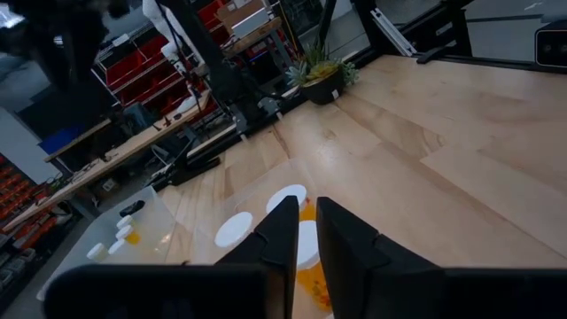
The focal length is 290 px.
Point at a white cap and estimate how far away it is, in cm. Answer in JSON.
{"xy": [233, 231], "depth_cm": 28.8}
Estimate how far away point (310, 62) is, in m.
0.646
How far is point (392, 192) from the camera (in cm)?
32.2
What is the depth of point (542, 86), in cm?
33.5
